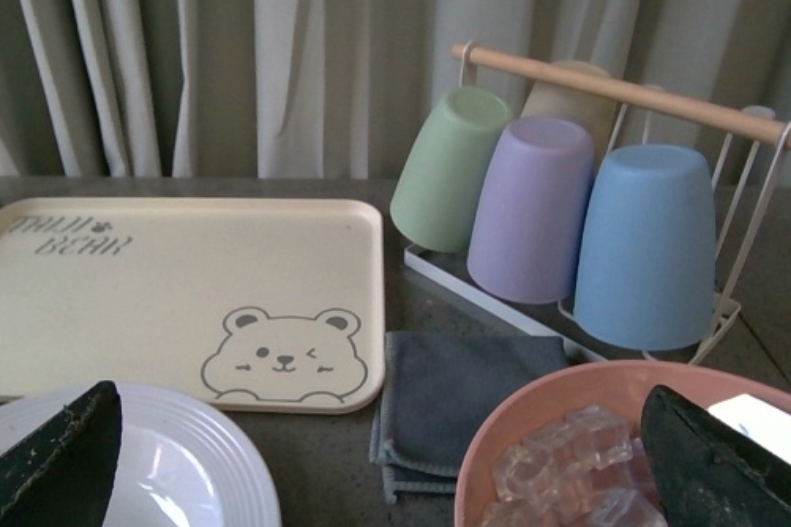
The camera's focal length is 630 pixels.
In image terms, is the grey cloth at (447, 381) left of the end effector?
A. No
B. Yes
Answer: A
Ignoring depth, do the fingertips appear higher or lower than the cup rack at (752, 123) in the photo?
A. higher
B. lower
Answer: B
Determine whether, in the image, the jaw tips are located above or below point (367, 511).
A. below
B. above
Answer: B
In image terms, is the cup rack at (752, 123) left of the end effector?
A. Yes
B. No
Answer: B
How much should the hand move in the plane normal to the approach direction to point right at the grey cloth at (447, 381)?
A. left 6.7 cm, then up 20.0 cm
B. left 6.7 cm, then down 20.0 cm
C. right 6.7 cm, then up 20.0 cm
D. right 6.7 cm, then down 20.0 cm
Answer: D
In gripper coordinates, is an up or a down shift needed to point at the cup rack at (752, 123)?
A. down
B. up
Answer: A
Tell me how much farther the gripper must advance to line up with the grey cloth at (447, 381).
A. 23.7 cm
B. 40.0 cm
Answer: A
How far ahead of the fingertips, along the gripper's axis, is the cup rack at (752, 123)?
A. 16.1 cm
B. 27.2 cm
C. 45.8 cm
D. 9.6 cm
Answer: B
